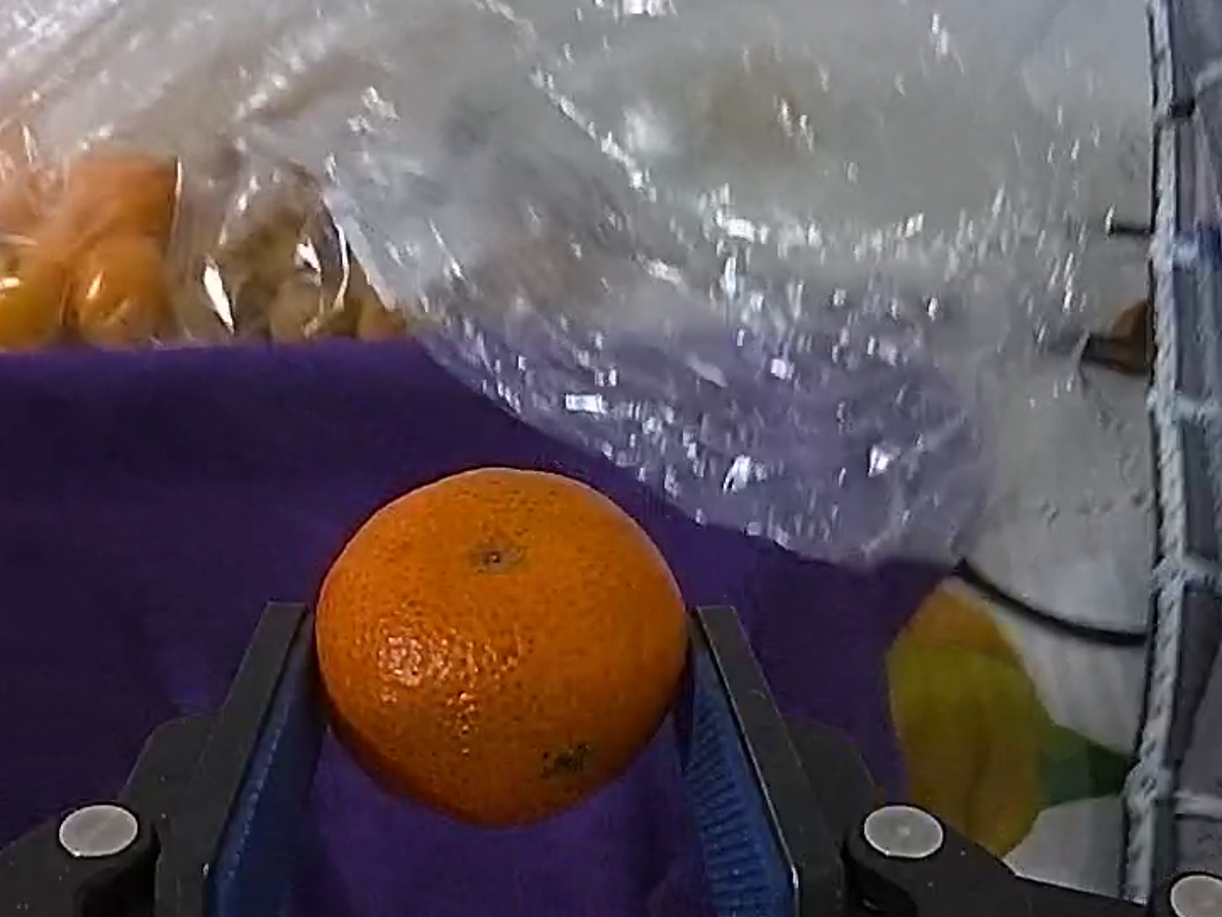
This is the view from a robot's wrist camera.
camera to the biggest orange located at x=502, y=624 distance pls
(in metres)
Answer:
0.104 m
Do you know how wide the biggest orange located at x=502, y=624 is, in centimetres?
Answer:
4.0 cm
